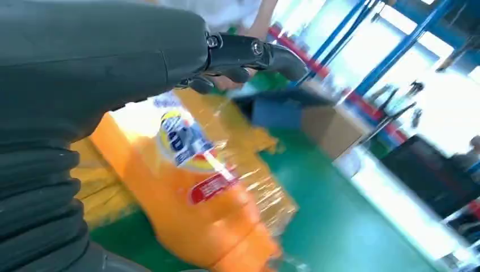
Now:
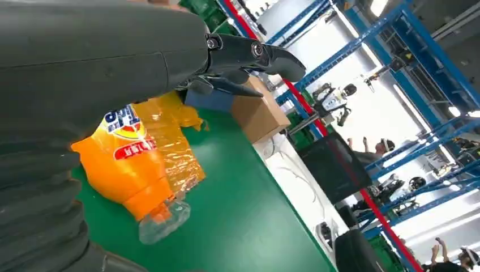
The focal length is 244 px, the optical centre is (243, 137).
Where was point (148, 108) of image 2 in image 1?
[217, 134]
